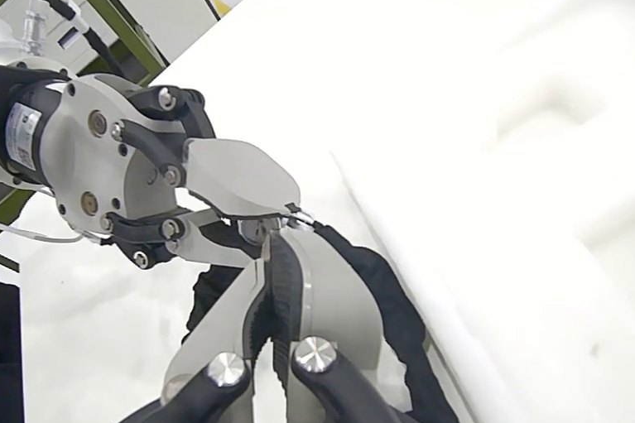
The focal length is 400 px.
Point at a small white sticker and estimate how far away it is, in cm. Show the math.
Location: (22, 120)
Endpoints: (18, 163), (25, 106)
Size in the image = √((25 - 18)² + (163 - 106)²) = 57 px
True size ≈ 2.8 cm
Distance from the camera = focal length × true size / size in the image = 400 × 2.8 / 57 = 19.6 cm
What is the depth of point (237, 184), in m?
0.16
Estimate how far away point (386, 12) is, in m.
0.35
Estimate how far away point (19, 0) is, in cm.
63.3
